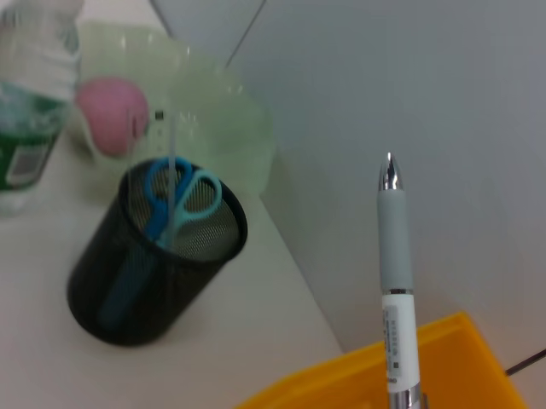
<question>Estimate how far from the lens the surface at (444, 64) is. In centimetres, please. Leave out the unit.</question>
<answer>38.1</answer>
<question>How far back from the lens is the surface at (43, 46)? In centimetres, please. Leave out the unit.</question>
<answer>28.6</answer>
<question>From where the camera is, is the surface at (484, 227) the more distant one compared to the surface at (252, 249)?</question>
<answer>no</answer>
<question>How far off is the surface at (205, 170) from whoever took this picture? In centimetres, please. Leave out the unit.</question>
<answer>33.9</answer>
